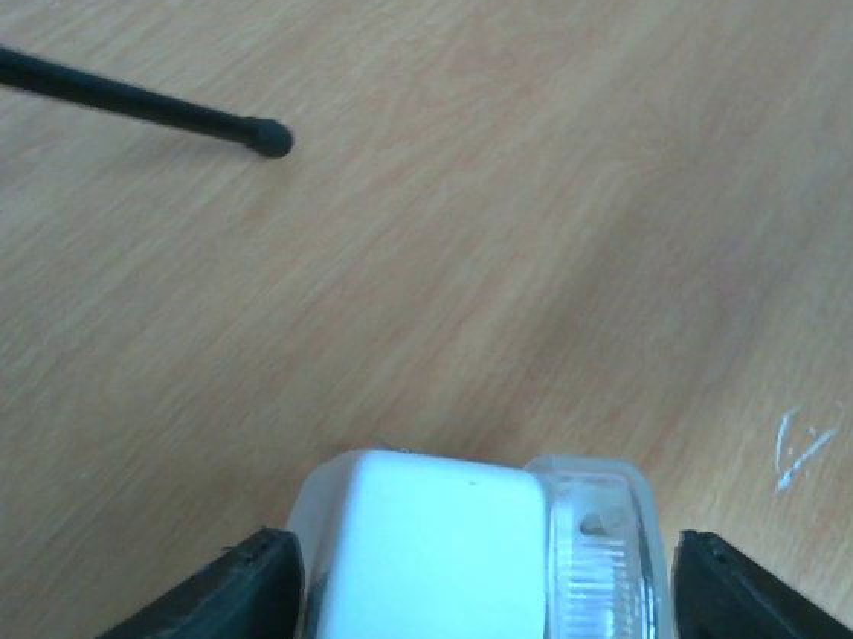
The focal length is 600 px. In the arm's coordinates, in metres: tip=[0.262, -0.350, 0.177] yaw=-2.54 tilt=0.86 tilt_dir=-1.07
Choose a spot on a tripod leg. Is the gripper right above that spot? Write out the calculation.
Tripod leg: at (35, 75)
Going straight down, the gripper lands at: (487, 563)
Gap right in the picture ≈ -0.147 m
Gap up in the picture ≈ 0.155 m
Picture right, in the arm's axes = (cos(yaw), sin(yaw)) = (cos(-2.54), sin(-2.54)) = (-0.824, -0.566)
Picture up, in the arm's axes = (-sin(yaw), cos(yaw)) = (0.566, -0.824)
Move = gap right · picture right + gap up · picture up = -0.147 · (-0.824, -0.566) + 0.155 · (0.566, -0.824) = (0.209, -0.045) m
New position = tip + move = (0.262, -0.350) + (0.209, -0.045) = (0.471, -0.395) m
Length of the move = √(0.209² + (-0.045)²) = 0.214 m
Lined up (within 0.02 m)? 0.214 ≥ 0.02, so no
